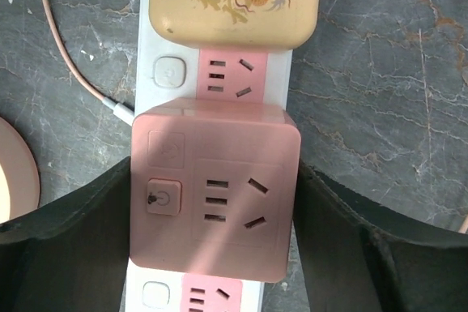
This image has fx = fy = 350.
In the photo, the long white power strip at (x=168, y=61) is found to the left of the gripper.
In the gripper's forward direction, the gap from the tips to the long white power strip at (x=168, y=61) measures 4.7 centimeters.
